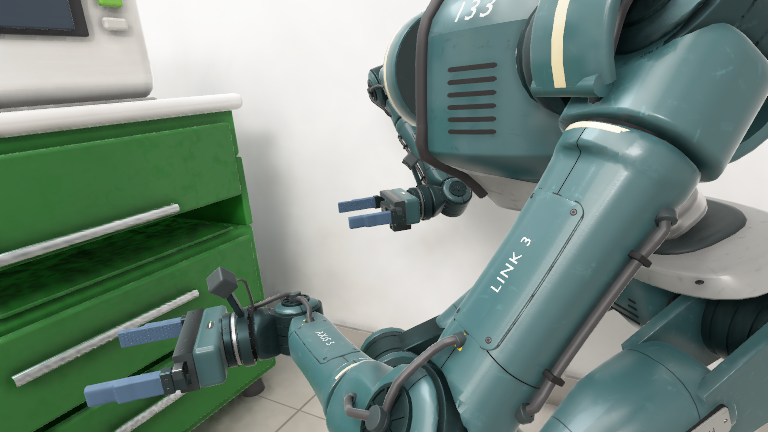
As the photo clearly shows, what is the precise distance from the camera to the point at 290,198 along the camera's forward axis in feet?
4.854

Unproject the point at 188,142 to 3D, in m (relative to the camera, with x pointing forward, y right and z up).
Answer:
(1.049, -0.438, 0.165)

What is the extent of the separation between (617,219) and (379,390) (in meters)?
0.182

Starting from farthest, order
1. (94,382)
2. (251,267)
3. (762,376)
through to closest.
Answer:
(251,267)
(94,382)
(762,376)

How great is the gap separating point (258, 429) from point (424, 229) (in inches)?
26.63

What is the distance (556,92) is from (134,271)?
0.958 meters

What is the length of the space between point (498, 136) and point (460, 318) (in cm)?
19.8

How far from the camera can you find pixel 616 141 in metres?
0.263

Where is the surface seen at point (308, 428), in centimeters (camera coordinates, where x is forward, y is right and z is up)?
(119.8, -19.3, -54.4)

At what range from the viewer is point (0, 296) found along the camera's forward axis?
87.3 cm

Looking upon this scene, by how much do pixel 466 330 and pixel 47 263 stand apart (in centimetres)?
109.7

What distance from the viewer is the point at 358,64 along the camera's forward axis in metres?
1.221

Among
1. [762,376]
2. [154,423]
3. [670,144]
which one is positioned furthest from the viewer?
[154,423]

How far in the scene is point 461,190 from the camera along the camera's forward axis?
2.911 feet

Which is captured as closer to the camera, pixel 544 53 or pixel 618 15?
pixel 618 15

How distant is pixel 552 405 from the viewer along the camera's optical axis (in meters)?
1.196

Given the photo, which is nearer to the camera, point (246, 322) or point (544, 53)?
point (544, 53)

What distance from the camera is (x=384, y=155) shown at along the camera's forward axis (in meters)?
1.259

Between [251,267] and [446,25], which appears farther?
[251,267]

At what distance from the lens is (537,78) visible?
0.320 meters

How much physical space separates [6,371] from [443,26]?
877 mm

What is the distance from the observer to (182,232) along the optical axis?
118.9 centimetres

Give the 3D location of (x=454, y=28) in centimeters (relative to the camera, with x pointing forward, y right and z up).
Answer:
(44.3, 6.7, 17.7)
